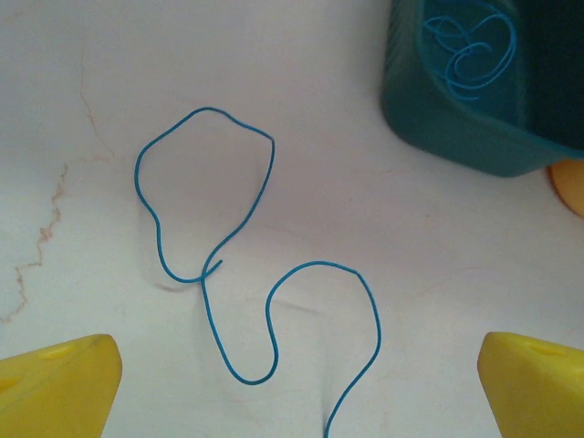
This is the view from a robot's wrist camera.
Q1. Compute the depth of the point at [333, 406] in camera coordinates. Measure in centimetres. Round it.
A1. ~20 cm.

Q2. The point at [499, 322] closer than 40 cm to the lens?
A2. Yes.

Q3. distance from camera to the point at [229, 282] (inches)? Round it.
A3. ~8 in.

